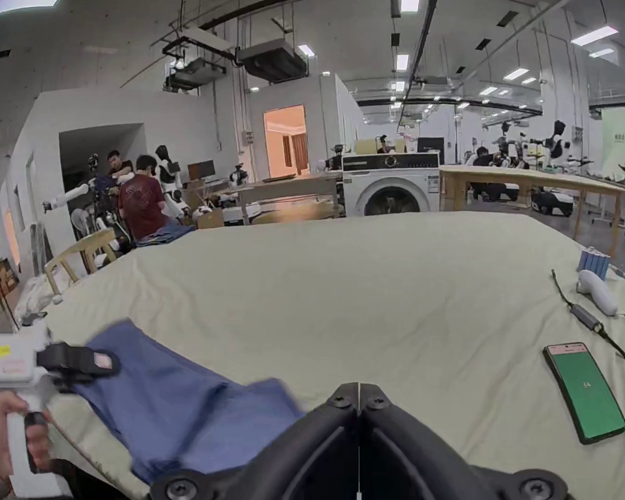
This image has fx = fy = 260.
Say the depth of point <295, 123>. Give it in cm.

647.6

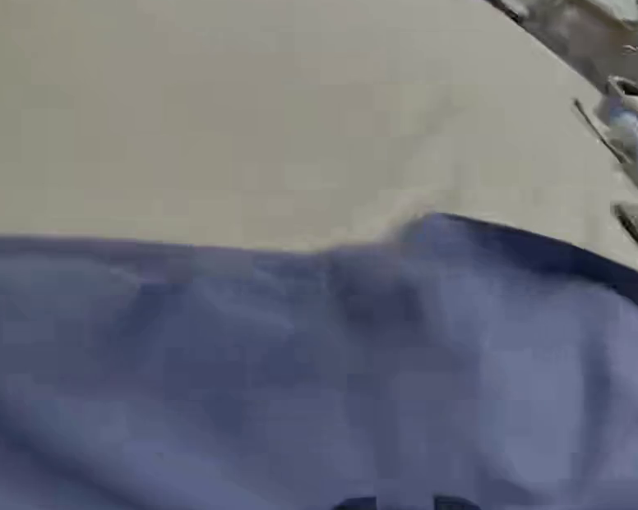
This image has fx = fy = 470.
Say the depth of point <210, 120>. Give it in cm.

27.4

